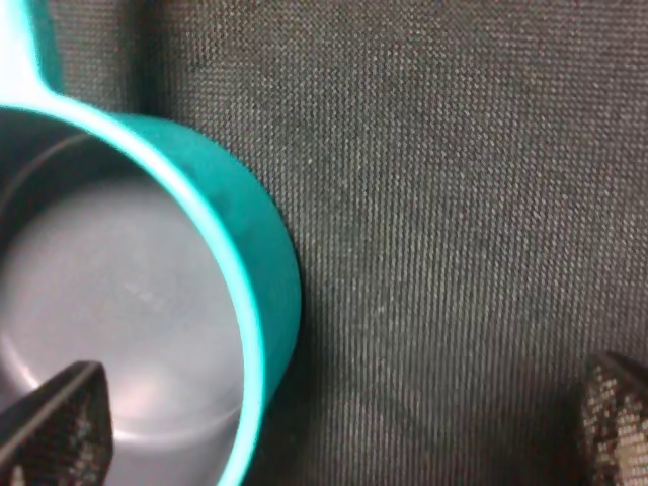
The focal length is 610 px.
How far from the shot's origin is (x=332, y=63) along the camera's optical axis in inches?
6.79

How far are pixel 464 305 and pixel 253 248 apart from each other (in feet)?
0.236

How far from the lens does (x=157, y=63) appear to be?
180 mm

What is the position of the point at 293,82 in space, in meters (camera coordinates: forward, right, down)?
(0.175, -0.009, -0.046)

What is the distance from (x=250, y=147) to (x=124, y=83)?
1.64 inches

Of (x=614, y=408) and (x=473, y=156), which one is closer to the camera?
(x=614, y=408)

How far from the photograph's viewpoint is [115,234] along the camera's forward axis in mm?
190

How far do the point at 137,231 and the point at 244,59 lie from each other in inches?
2.41

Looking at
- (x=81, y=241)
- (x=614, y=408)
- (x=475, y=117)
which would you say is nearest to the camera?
(x=614, y=408)

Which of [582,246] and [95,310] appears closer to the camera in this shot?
[582,246]

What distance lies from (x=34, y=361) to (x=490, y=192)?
0.500 ft

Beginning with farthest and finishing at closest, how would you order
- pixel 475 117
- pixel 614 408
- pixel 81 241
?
pixel 81 241, pixel 475 117, pixel 614 408

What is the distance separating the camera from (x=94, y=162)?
0.187 meters

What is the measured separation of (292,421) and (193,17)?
0.124 m

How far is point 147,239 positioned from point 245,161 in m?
0.039

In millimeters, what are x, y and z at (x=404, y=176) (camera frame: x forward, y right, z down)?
(175, 22, -19)

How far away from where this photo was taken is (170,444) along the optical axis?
0.199 meters

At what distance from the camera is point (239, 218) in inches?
5.45

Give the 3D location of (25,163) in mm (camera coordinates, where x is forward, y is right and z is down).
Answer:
(188, -90, -24)

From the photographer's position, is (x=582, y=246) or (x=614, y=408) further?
(x=582, y=246)

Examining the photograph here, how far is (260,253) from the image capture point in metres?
0.141

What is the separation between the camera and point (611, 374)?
0.102 metres

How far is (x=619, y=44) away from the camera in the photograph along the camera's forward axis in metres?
0.161
